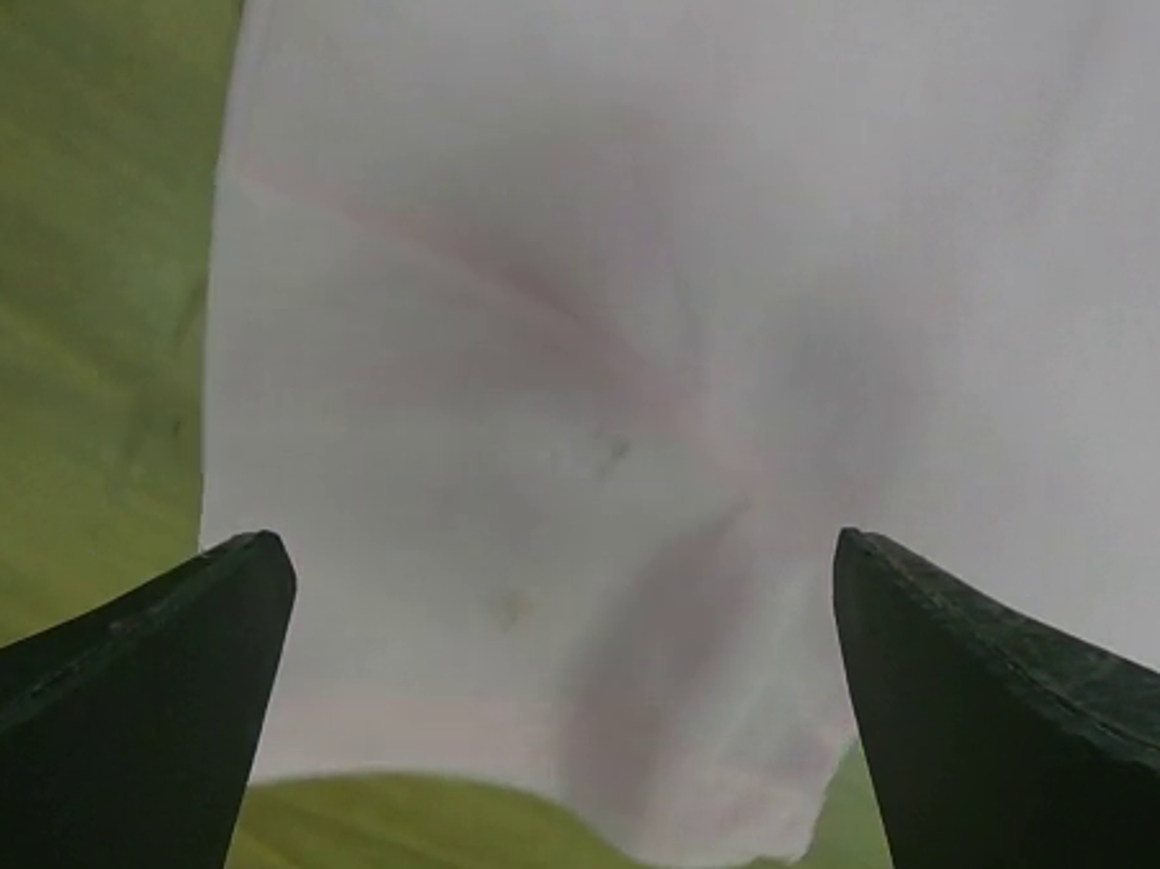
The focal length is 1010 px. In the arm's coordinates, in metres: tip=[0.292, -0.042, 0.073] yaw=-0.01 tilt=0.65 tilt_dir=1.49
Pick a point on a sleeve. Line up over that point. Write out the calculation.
Sleeve: pixel (618, 433)
Where the gripper would land: (555, 456)
Error right in the image ≈ 0.013 m
Error up in the image ≈ 0.004 m
Image right, in the arm's axes = (cos(yaw), sin(yaw)) = (cos(-0.01), sin(-0.01)) = (1.000, -0.010)
Image up, in the arm's axes = (-sin(yaw), cos(yaw)) = (0.010, 1.000)
Move = error right × image right + error up × image up = 0.013 × (1.000, -0.010) + 0.004 × (0.010, 1.000) = (0.013, 0.004) m
New position = tip + move = (0.292, -0.042) + (0.013, 0.004) = (0.305, -0.038) m
Distance to move = √(0.013² + 0.004²) = 0.014 m
Lined up to begin with (within 0.02 m)? 0.014 < 0.02, so yes
